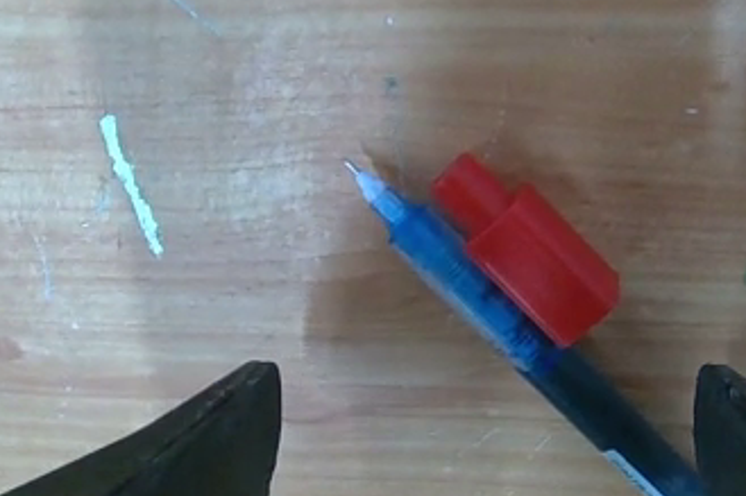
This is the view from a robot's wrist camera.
### how long is the red pen cap
In cm, please.
~3.4 cm

### How much jaw opening does the red pen cap require in cm?
~1.5 cm

### Estimate the distance from the camera to the red pen cap. In cm, please.
~13.8 cm

